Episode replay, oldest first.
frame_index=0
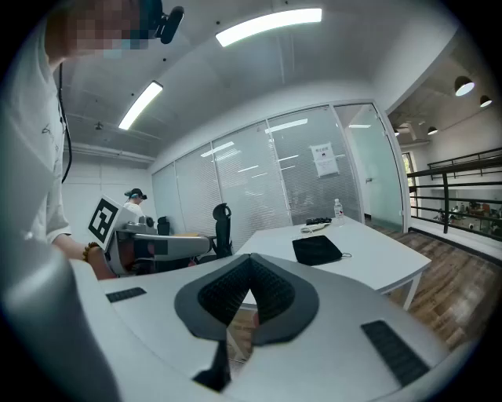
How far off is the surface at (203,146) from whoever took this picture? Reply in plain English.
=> Close to 6.9 feet.
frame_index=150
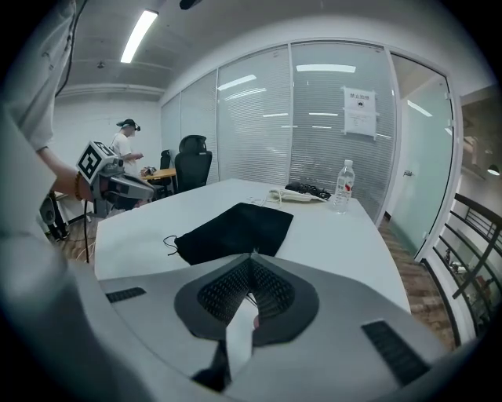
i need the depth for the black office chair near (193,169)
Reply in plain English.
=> The depth is 3.3 feet.
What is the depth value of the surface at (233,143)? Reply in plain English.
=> The depth is 5.0 feet.
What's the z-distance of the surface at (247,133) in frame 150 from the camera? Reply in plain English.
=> 4.5 feet.
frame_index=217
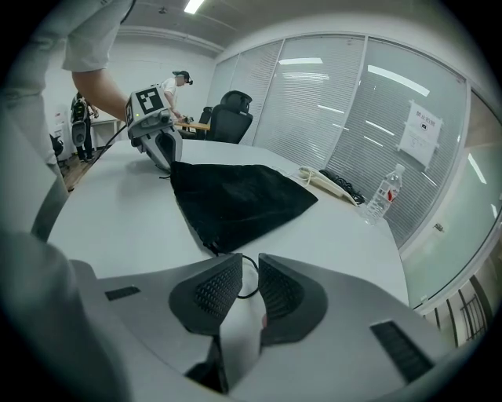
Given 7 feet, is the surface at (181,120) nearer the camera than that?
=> yes
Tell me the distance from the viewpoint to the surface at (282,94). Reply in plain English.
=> Close to 3.9 feet.
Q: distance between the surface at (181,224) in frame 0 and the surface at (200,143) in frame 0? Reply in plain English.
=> 5.9 feet or so.
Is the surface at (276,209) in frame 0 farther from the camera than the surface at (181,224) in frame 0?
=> no
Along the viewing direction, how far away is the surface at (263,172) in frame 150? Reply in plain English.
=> It's about 4.7 feet away.
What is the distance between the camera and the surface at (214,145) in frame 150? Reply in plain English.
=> Looks like 5.5 feet.
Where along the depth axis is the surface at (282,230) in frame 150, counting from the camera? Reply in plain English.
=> About 1.1 feet from the camera.
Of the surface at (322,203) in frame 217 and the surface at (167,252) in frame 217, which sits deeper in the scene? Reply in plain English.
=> The more distant is the surface at (322,203) in frame 217.
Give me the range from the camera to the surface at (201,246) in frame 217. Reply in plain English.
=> 0.4 feet, roughly.
